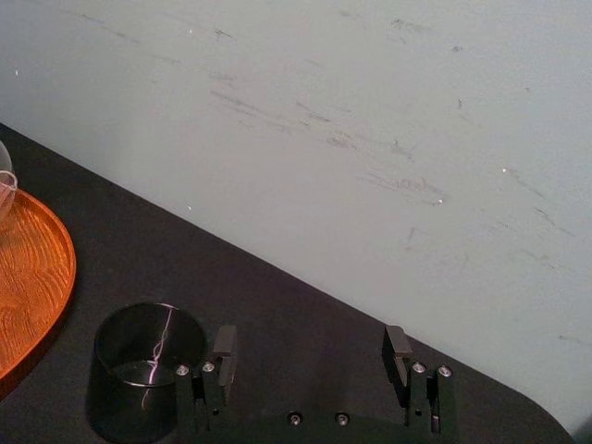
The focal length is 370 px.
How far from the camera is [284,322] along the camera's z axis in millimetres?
363

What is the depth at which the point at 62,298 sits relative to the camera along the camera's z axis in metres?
0.281

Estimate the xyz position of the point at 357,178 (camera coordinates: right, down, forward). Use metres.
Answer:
(0.062, -0.051, 0.378)

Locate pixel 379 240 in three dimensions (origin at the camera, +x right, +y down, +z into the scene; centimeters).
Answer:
(8.8, 1.3, 39.4)

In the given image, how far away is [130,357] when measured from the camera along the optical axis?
0.258 metres

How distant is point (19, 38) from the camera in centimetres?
44.5

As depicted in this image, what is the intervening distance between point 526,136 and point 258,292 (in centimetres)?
29.5

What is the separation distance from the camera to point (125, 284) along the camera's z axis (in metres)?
0.331

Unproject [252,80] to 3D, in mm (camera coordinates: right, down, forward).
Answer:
(-47, -152, 376)

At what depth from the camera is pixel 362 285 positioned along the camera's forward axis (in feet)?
1.370

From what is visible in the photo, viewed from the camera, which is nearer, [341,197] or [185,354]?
[185,354]

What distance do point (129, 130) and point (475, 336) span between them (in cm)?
46.9

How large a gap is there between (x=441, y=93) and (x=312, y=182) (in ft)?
0.496

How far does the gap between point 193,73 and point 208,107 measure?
38mm

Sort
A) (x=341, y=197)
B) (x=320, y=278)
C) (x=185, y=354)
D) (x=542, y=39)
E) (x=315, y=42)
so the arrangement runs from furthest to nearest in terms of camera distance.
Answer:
(x=320, y=278)
(x=341, y=197)
(x=315, y=42)
(x=542, y=39)
(x=185, y=354)

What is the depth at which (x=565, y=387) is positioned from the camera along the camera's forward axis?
1.270 feet

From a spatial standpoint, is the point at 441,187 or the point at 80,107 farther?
the point at 80,107

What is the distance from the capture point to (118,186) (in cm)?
47.3

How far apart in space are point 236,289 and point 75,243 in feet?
0.532

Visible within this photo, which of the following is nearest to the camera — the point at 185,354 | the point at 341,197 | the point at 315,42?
the point at 185,354

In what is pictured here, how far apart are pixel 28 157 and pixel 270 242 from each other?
326mm

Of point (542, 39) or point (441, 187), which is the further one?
point (441, 187)

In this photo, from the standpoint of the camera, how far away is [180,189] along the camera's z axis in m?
0.447
